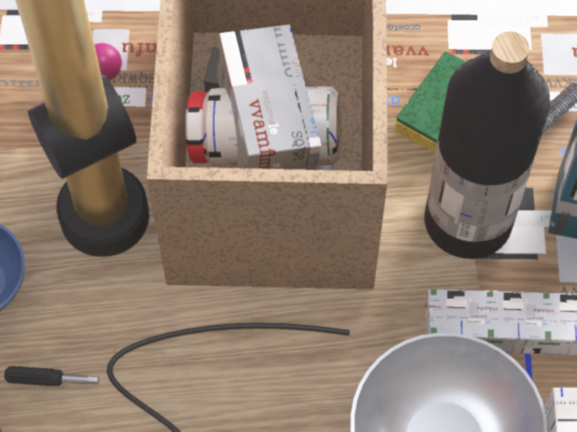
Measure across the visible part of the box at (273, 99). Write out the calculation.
True size ≈ 6.8 cm
Edge pixels: (233, 109), (306, 92)
Size in the image = √((306 - 233)² + (109 - 92)²) = 75 px
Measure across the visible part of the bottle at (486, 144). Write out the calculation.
True size ≈ 8.6 cm
Edge pixels: (440, 130), (534, 159)
Size in the image = √((534 - 440)² + (159 - 130)²) = 98 px
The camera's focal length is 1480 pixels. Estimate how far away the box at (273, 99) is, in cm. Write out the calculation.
Distance from the camera = focal length × true size / size in the image = 1480 × 6.8 / 75 = 134.2 cm
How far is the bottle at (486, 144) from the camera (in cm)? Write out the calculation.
Distance from the camera = focal length × true size / size in the image = 1480 × 8.6 / 98 = 129.9 cm
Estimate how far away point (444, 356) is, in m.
1.376
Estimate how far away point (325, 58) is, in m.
1.543
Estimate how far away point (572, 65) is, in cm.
154.4
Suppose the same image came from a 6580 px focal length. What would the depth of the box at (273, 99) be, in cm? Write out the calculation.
Distance from the camera = focal length × true size / size in the image = 6580 × 6.8 / 75 = 596.6 cm
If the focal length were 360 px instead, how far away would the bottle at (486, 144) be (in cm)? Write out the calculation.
Distance from the camera = focal length × true size / size in the image = 360 × 8.6 / 98 = 31.6 cm
